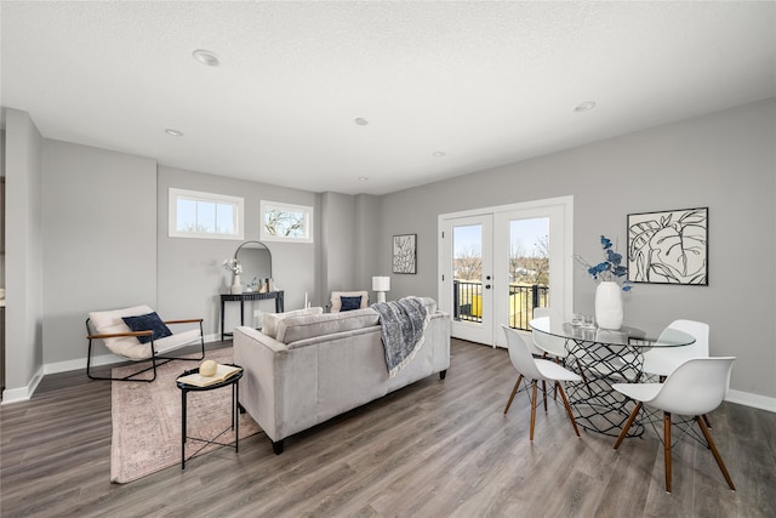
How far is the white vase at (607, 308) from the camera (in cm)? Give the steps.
Edge pixels: (609, 281), (609, 330)
Actual size ≈ 39.9 cm
Size in the image = 330 − 281 = 49 px
Focal length ≈ 310 px
Depth = focal length × actual size ÷ size in the image = 310 × 39.9 ÷ 49 = 252.4 cm
